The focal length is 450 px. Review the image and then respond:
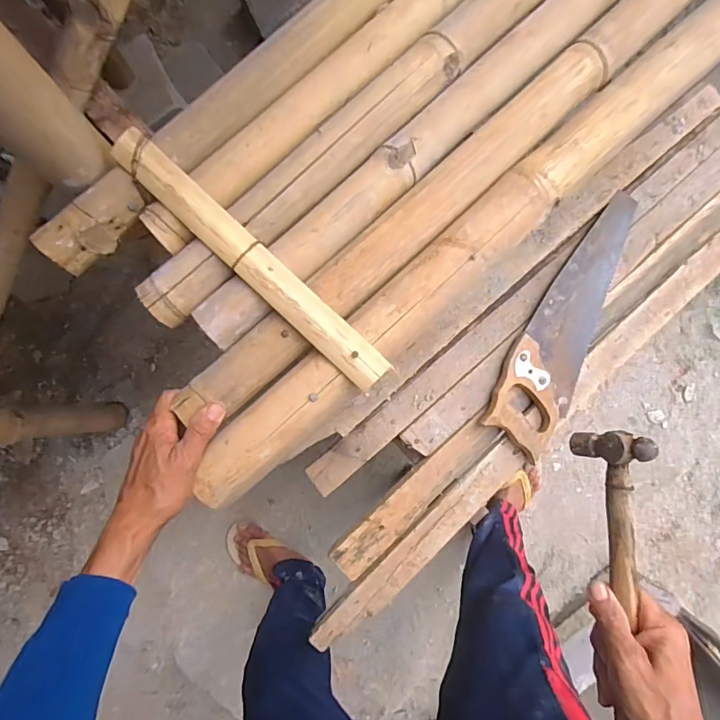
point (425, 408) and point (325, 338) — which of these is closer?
point (325, 338)

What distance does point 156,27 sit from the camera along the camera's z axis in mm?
1349

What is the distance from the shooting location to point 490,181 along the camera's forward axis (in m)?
0.46

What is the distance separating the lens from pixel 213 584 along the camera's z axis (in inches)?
43.30

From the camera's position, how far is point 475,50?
1.532ft

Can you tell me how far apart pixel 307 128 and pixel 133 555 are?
0.42 m

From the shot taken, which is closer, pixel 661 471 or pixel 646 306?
pixel 646 306

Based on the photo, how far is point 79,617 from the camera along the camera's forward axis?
348 mm

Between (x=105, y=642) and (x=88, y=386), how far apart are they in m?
0.94

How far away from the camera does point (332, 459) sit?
731 millimetres

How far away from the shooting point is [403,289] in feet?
1.44

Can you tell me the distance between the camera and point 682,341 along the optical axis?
1.23m

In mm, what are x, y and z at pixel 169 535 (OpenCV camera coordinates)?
(-449, 413, 1069)

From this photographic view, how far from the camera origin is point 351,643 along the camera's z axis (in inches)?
43.82

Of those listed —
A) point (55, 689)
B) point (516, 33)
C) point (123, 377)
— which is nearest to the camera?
point (55, 689)

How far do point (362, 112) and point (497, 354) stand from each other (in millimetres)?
446

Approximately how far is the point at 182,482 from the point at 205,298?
0.17m

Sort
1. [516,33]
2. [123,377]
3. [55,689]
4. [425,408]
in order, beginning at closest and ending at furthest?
[55,689] → [516,33] → [425,408] → [123,377]

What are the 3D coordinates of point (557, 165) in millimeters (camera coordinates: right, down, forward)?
(194, -190, 446)

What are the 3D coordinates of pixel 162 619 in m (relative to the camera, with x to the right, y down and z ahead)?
(-0.492, 0.645, 1.132)

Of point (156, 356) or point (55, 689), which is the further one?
point (156, 356)

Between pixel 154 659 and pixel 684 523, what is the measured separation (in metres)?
1.45

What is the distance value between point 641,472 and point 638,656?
1.00 metres
